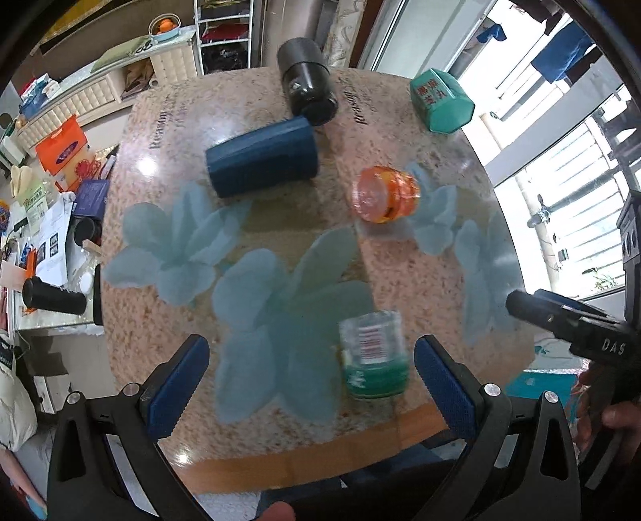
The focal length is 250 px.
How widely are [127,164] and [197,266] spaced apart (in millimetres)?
204

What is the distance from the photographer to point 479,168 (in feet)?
1.221

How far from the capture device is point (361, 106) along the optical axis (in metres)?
0.348

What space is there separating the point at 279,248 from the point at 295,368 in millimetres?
129

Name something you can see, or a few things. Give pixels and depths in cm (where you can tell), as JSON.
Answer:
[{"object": "teal hexagonal box", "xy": [440, 100], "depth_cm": 29.5}, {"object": "dark blue cup", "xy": [263, 160], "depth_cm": 22.7}, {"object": "green-based clear jar", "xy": [374, 354]}, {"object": "round table", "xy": [280, 100], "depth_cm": 32.2}, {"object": "orange jar", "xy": [386, 194], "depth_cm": 23.5}, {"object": "cluttered side table", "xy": [41, 320]}]

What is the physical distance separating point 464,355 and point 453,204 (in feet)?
0.736

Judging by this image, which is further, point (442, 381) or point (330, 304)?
point (330, 304)

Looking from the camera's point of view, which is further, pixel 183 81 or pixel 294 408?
pixel 183 81

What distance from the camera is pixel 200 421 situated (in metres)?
0.205

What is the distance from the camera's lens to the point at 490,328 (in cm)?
29.2

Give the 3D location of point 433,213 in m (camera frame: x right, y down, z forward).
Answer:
(0.169, -0.076, 0.317)

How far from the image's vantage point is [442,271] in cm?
29.6

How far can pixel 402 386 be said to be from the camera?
0.198m

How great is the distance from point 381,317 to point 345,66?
160.2cm

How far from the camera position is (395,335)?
0.204 metres

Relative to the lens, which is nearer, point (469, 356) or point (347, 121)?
point (469, 356)

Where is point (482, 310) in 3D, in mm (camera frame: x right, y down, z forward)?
(245, 64, 296)

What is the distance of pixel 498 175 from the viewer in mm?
597
